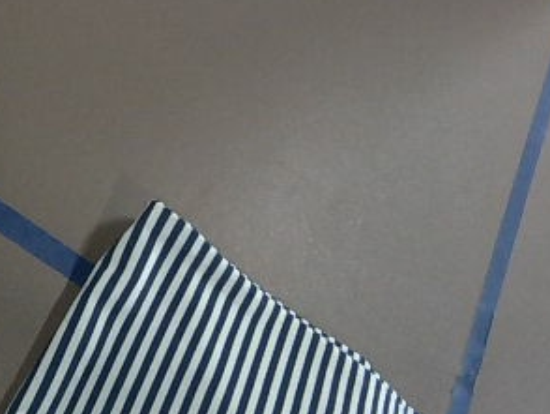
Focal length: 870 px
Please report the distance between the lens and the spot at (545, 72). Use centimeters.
About 48 cm from the camera.

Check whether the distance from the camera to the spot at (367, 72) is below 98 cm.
yep

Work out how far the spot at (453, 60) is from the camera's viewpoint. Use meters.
Looks like 0.44 m.

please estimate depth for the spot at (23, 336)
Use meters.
0.29 m.

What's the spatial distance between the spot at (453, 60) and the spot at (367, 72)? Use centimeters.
The distance is about 6 cm.

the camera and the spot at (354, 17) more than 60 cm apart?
nope

